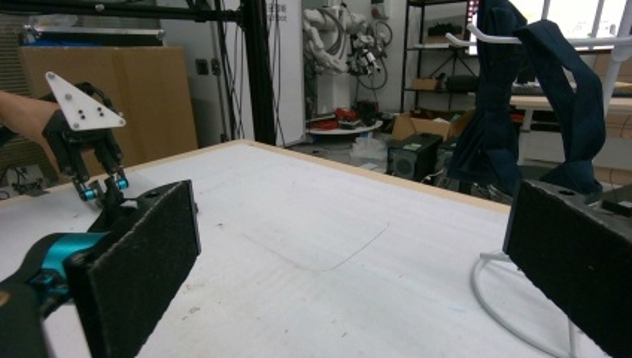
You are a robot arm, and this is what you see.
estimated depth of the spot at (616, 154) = 149.9 cm
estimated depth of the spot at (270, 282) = 30.3 cm
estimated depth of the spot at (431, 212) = 42.0 cm
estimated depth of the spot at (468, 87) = 272.8 cm
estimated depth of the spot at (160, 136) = 192.1 cm
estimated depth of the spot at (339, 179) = 53.5 cm
